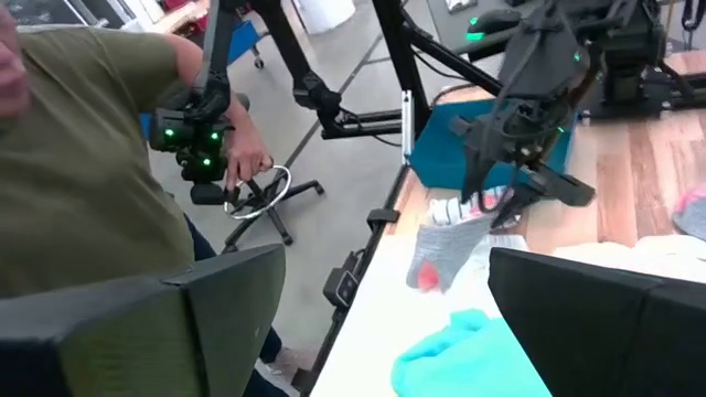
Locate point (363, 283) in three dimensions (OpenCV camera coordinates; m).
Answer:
(0.016, 0.132, 0.566)

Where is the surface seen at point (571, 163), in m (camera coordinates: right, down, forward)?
(0.362, -0.062, 0.586)

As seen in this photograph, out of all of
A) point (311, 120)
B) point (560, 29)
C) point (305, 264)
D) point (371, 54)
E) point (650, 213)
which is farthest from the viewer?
point (371, 54)

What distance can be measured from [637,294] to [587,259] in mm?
446

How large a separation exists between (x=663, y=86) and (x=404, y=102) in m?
0.45

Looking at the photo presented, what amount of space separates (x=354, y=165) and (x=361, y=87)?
3.806ft

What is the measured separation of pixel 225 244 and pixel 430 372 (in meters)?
2.03

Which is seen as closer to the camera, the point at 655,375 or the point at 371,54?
the point at 655,375

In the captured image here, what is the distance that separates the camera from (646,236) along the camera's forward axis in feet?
1.49

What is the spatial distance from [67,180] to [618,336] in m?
0.57

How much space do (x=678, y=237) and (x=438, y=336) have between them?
0.32 meters

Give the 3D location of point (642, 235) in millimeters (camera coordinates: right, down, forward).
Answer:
(377, 45, 460)

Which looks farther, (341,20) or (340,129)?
(341,20)

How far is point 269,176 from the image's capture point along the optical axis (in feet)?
8.41

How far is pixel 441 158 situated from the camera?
72.0 centimetres

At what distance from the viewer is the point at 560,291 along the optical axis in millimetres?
78

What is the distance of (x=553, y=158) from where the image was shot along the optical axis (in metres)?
0.59

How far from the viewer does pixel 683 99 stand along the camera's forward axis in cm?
57.4

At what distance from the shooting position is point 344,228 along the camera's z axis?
77.02 inches

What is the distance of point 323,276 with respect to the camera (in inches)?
69.88

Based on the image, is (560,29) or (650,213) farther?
(650,213)

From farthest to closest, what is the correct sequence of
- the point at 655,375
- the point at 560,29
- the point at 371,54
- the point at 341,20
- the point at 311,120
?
the point at 341,20 > the point at 371,54 > the point at 311,120 > the point at 560,29 > the point at 655,375

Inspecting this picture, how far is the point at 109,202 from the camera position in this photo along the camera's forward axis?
49.8cm
